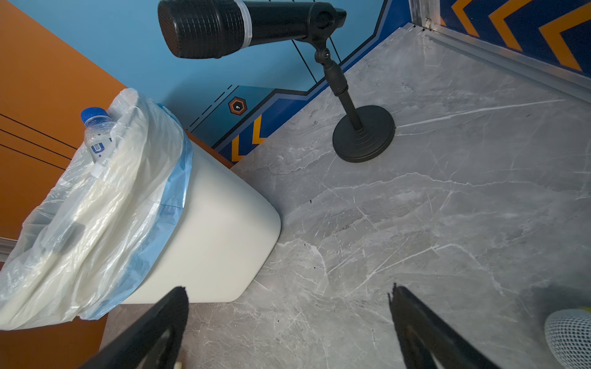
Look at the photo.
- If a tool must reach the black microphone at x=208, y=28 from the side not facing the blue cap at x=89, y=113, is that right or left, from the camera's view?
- right
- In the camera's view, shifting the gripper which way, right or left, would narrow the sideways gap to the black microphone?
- left
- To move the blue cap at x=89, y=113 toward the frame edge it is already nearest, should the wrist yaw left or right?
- right
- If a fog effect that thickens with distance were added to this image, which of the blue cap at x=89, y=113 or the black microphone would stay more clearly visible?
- the black microphone
